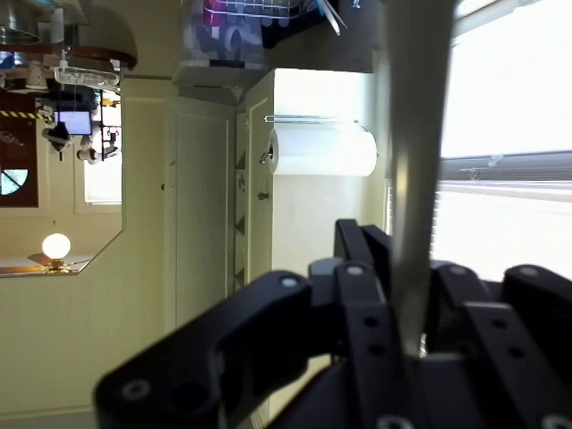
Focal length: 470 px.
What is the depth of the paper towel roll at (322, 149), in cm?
132.9
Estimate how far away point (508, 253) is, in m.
0.911
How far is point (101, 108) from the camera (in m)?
4.189
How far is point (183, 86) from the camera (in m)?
2.046
